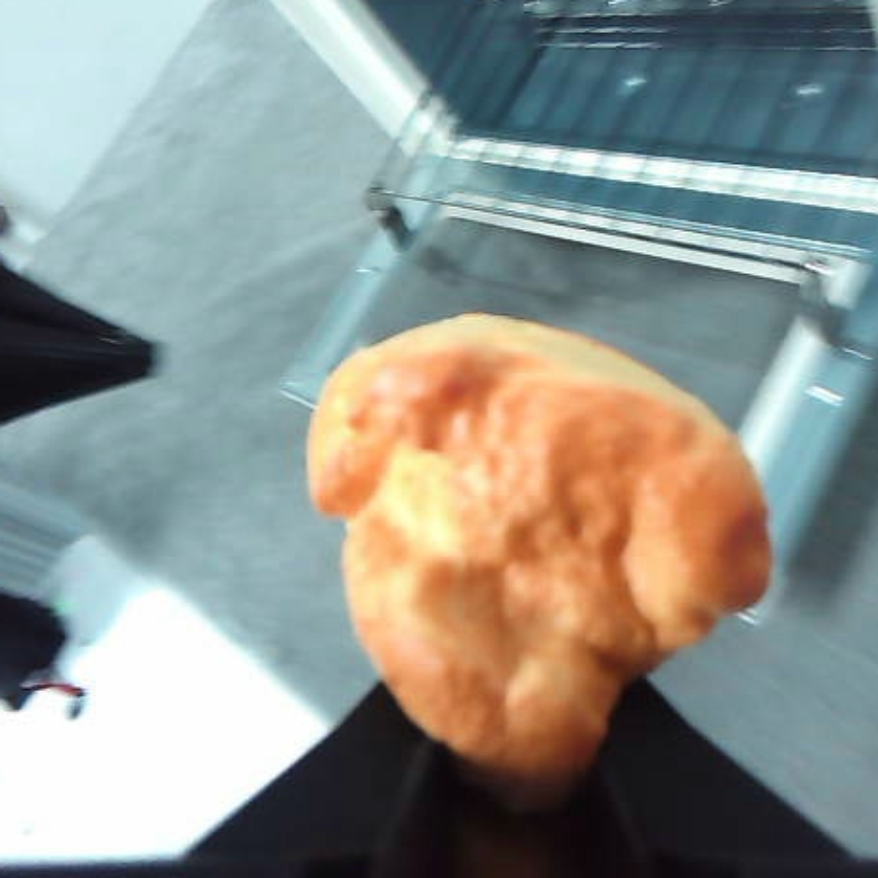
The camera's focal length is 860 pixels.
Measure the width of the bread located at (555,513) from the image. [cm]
4.5

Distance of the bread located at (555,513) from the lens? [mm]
84

